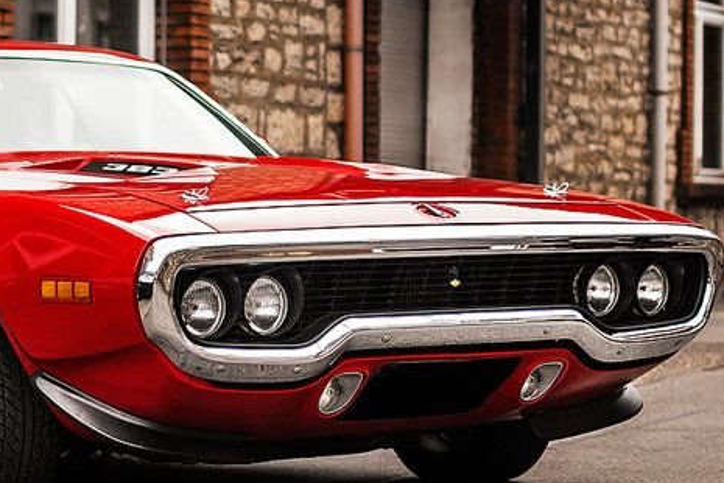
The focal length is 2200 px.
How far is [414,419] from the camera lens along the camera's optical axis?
224 inches

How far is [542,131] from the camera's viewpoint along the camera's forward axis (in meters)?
17.1

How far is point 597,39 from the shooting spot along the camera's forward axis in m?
18.4

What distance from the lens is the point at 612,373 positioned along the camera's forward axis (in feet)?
20.0

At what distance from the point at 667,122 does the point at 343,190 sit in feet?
45.9

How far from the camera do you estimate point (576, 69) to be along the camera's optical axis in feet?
59.0

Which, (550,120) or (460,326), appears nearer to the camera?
(460,326)

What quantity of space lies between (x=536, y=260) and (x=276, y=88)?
809 cm

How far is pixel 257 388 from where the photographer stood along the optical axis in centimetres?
531

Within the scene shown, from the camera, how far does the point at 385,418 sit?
560cm

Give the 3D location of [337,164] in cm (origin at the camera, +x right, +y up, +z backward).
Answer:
(-8, 23, -664)

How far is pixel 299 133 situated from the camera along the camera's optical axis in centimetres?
1408

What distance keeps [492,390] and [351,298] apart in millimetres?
549

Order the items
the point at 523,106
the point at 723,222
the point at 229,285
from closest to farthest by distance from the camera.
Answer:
the point at 229,285 → the point at 523,106 → the point at 723,222

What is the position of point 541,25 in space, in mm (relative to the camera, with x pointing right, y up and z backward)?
(1384, 1674, -17212)

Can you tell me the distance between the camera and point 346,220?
542cm

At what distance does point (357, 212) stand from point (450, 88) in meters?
11.7

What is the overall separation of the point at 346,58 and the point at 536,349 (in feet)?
29.1

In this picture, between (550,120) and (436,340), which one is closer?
(436,340)

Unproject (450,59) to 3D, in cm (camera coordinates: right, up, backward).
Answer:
(68, 140, -1705)

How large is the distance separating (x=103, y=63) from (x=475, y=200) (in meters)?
1.72

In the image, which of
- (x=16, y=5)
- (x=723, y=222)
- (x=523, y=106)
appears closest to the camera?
(x=16, y=5)

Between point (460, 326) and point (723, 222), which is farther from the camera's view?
point (723, 222)
